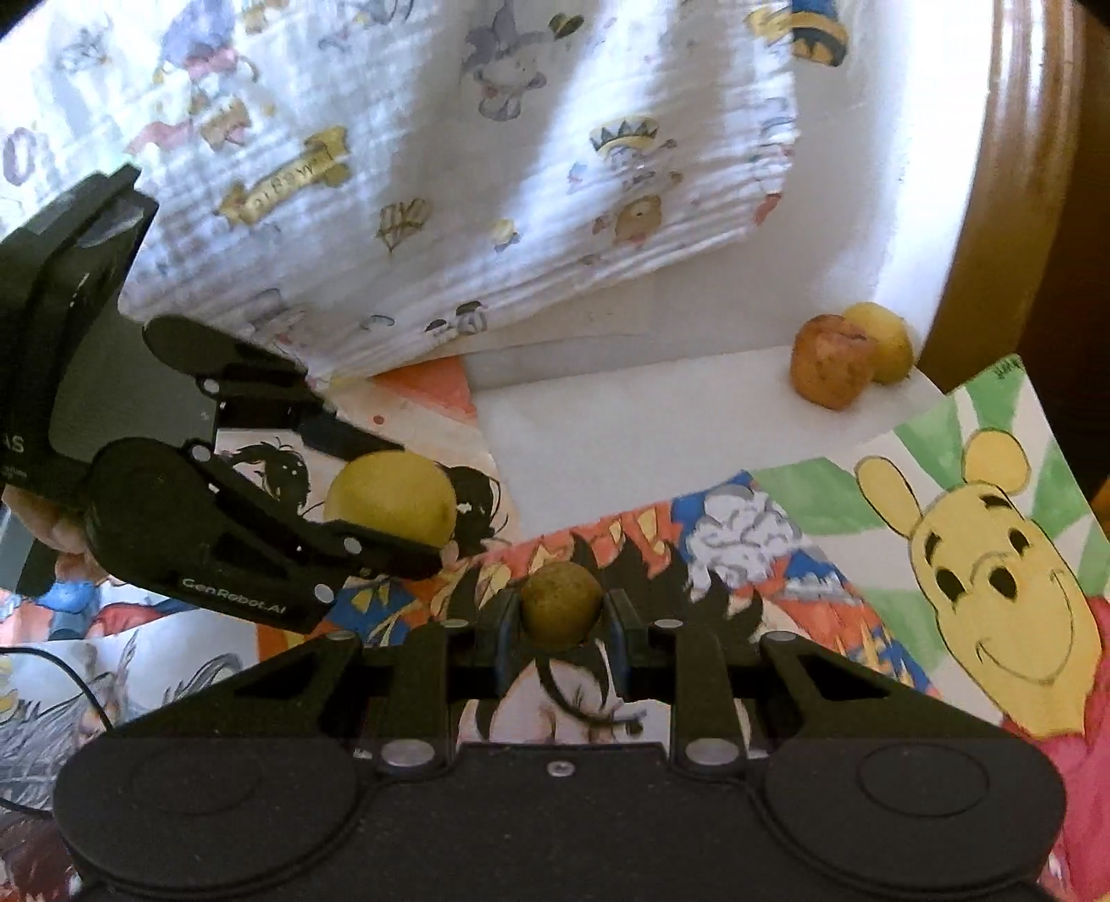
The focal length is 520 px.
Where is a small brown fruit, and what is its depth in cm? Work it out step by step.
Position in the image: (560, 596)
Edges: (562, 562), (562, 650)
Apparent span = 650 - 562 = 88 px
Physical span ≈ 2.5 cm
Depth = focal length · physical span / apparent span = 520 · 2.5 / 88 = 14.8 cm
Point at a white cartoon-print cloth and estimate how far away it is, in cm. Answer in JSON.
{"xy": [375, 183], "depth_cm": 20.3}
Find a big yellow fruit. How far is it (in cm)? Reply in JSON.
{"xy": [399, 492], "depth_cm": 20.3}
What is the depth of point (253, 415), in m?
0.187
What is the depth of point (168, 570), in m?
0.110
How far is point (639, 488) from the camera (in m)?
0.277
